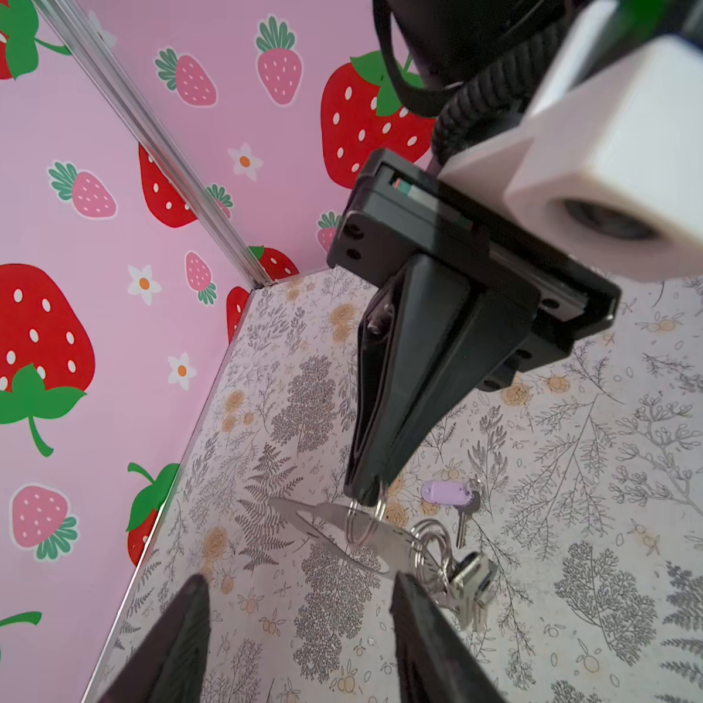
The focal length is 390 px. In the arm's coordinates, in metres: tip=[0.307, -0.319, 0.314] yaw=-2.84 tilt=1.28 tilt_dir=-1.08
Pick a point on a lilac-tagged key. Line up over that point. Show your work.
Lilac-tagged key: pixel (447, 492)
Where the gripper would land: below the picture
Error right in the picture ≈ -0.015 m
Error up in the picture ≈ 0.157 m
Picture right, in the arm's axes = (cos(yaw), sin(yaw)) = (cos(-2.84), sin(-2.84)) = (-0.955, -0.297)
Picture up, in the arm's axes = (-sin(yaw), cos(yaw)) = (0.297, -0.955)
Move = error right × picture right + error up × picture up = -0.015 × (-0.955, -0.297) + 0.157 × (0.297, -0.955) = (0.061, -0.145) m
New position = tip + move = (0.307, -0.319) + (0.061, -0.145) = (0.368, -0.464) m
Length of the move = √(0.061² + (-0.145)²) = 0.157 m
Lined up already (within 0.02 m)? 0.157 ≥ 0.02, so no
